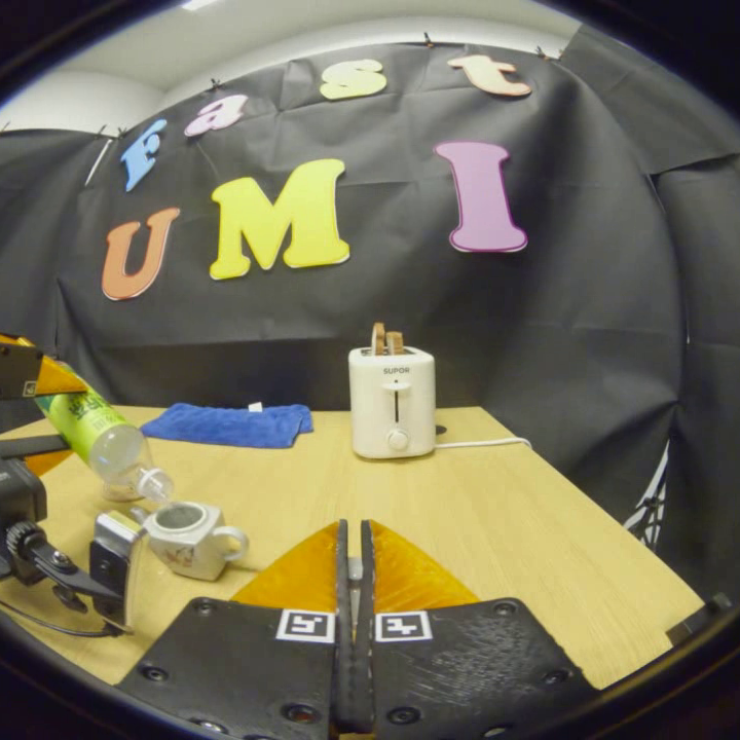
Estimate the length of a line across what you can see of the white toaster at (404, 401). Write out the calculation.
True size ≈ 12.2 cm
Edges: (351, 403), (435, 400)
Size in pixels = √((435 - 351)² + (403 - 400)²) = 84 px
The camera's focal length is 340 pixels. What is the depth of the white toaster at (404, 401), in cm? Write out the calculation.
Distance = focal length · true size / size in pixels = 340 · 12.2 / 84 = 49.4 cm
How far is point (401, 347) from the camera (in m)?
0.54
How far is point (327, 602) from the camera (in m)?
0.08
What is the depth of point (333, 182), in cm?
62.2
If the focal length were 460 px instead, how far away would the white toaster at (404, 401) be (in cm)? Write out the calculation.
Distance = focal length · true size / size in pixels = 460 · 12.2 / 84 = 66.8 cm
